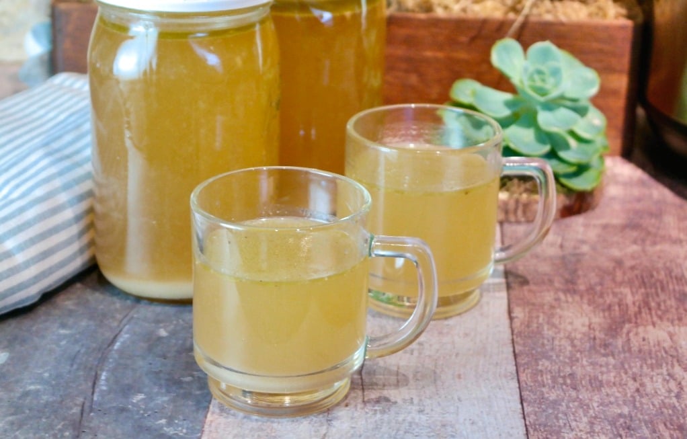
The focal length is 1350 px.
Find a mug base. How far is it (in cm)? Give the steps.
Location: (279, 400)
Endpoints: (213, 396), (341, 400)
Size in the image = √((341 - 213)² + (400 - 396)²) = 128 px
Actual size ≈ 5.3 cm
Depth = focal length · actual size / size in the image = 1350 · 5.3 / 128 = 55.9 cm
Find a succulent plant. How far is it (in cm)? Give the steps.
Location: (544, 110)
Endpoints: (492, 48), (603, 169)
Size in the image = √((603 - 492)² + (169 - 48)²) = 164 px
Actual size ≈ 9.2 cm
Depth = focal length · actual size / size in the image = 1350 · 9.2 / 164 = 75.7 cm
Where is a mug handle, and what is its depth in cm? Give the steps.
Location: (424, 291)
Endpoints: (400, 349), (411, 238)
Size in the image = √((411 - 400)² + (349 - 238)²) = 112 px
Actual size ≈ 4.7 cm
Depth = focal length · actual size / size in the image = 1350 · 4.7 / 112 = 56.7 cm
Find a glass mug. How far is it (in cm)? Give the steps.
Location: (290, 288)
Endpoints: (288, 168), (292, 415)
Size in the image = √((292 - 288)² + (415 - 168)²) = 247 px
Actual size ≈ 10.0 cm
Depth = focal length · actual size / size in the image = 1350 · 10.0 / 247 = 54.7 cm
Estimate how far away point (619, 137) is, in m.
0.852
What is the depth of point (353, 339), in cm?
55.4
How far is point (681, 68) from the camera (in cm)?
77.5
